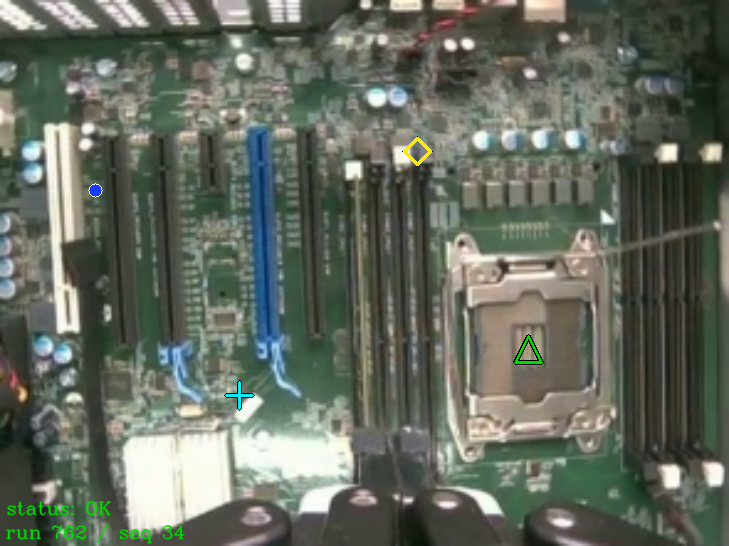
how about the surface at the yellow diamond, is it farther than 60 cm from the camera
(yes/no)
No.
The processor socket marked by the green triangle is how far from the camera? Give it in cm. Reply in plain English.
It's about 29.8 cm away.
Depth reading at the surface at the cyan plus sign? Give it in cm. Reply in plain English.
It's about 29.0 cm away.
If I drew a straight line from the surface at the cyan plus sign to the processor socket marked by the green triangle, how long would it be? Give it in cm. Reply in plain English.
Roughly 13.0 cm.
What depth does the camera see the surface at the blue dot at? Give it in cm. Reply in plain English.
Looks like 27.5 cm.
